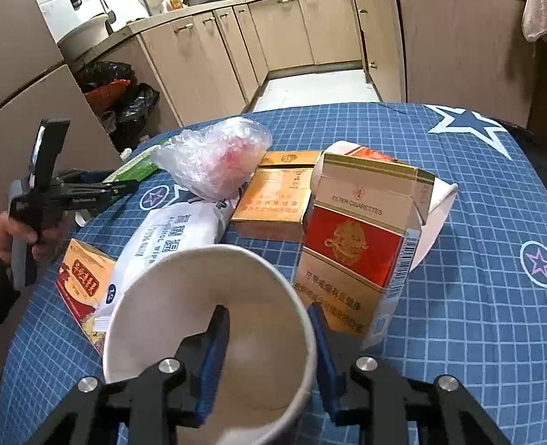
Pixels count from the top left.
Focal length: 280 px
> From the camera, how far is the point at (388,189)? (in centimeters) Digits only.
11
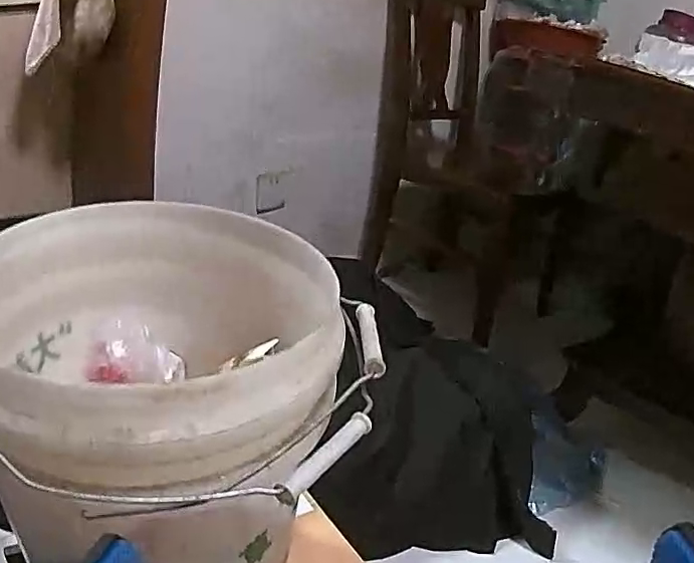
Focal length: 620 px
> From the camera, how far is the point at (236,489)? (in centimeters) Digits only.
27
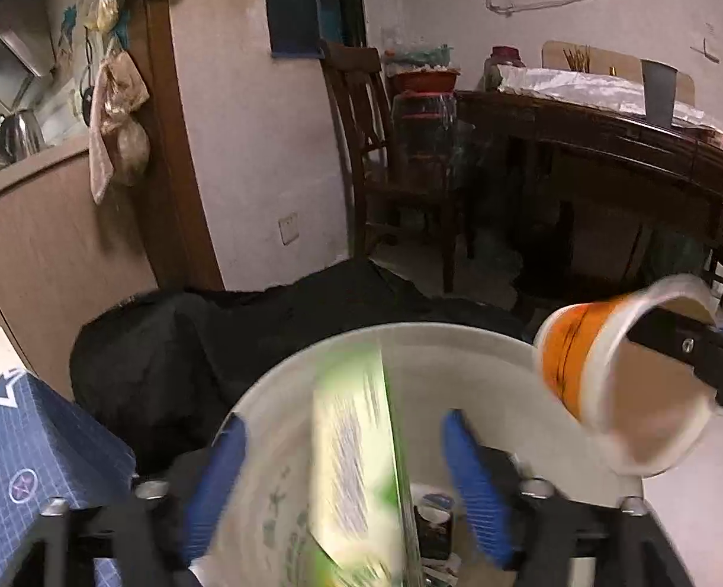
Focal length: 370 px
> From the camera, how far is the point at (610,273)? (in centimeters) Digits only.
92
